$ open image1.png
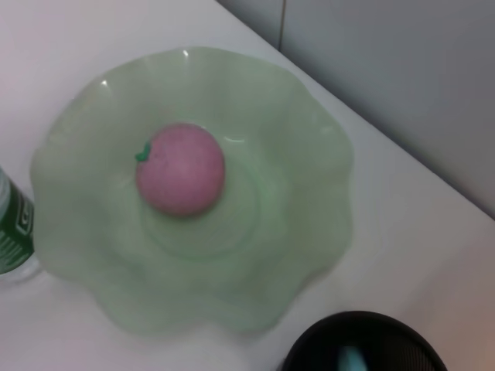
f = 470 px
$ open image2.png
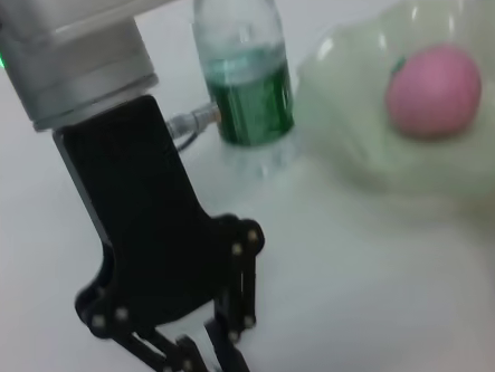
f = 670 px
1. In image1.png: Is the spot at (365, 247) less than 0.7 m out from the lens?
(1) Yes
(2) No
1
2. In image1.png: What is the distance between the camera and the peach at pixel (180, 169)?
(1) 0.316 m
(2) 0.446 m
1
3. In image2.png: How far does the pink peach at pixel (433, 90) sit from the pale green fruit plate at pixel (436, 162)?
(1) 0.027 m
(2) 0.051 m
2
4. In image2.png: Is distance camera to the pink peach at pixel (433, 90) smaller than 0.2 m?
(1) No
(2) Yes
1
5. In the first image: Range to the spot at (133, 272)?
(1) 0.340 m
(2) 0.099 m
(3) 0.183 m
1
